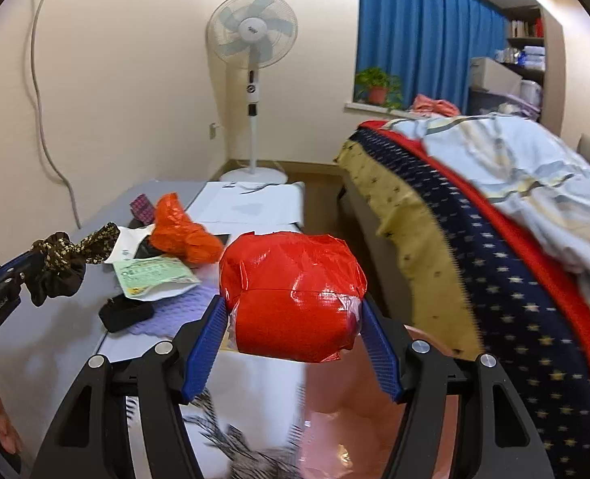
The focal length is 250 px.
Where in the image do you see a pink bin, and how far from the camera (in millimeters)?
(372,430), 392 millimeters

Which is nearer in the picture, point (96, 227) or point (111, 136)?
point (96, 227)

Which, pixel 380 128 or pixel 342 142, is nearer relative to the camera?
pixel 380 128

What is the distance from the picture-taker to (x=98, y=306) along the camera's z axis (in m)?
0.257

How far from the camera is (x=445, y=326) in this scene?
30.4cm

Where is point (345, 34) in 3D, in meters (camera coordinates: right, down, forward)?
(0.310, -1.221, 1.091)

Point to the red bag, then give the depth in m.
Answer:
(291, 296), 0.104 m

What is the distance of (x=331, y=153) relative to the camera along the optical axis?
60.87 inches

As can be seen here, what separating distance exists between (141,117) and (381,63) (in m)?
1.960

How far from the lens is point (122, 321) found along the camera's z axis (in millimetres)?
221

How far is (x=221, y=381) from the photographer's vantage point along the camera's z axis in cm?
20.8

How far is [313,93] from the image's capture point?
4.320 feet

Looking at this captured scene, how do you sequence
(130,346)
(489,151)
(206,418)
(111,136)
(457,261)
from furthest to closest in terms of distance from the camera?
(111,136)
(489,151)
(457,261)
(130,346)
(206,418)

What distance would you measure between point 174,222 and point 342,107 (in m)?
1.393

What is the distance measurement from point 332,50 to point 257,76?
0.498 metres

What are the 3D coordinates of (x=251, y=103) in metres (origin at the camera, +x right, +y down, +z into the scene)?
(-0.229, -0.721, 1.168)

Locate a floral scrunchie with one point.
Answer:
(64, 256)

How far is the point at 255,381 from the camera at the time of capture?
0.693ft

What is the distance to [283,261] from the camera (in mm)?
119

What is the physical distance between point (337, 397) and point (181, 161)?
974 mm
